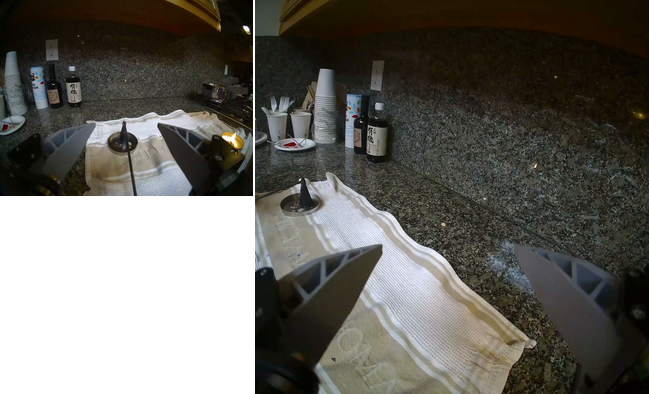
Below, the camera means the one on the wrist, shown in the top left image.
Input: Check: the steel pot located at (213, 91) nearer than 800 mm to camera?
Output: Yes.
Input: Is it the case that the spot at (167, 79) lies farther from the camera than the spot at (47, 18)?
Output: Yes.
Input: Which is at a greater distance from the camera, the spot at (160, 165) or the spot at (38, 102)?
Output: The spot at (38, 102).
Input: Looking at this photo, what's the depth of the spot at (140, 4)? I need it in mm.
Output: 313 mm.
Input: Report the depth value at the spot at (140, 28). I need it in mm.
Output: 521 mm.
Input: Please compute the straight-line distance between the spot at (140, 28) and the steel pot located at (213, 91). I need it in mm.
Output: 607 mm.
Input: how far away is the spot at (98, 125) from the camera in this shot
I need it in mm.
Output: 320 mm.
